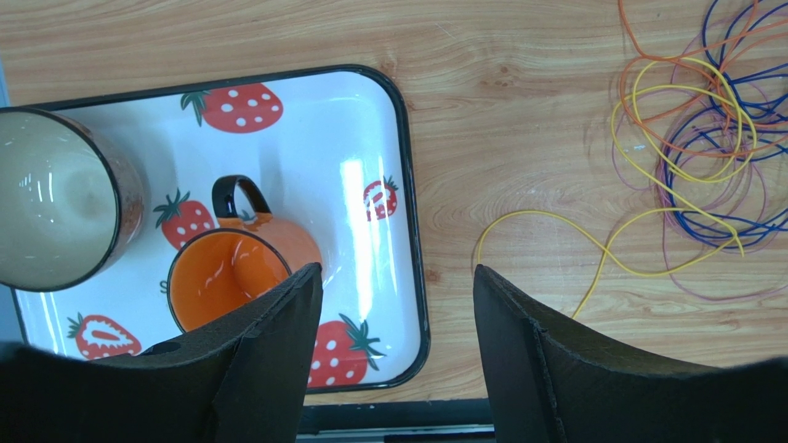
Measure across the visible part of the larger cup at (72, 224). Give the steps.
Real size ≈ 11.8 cm
Opposite edges: (72, 120), (72, 286)
Size in the image = 286 - 120 = 166 px
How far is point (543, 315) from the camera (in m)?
0.096
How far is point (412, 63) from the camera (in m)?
0.319
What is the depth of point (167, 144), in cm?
33.3
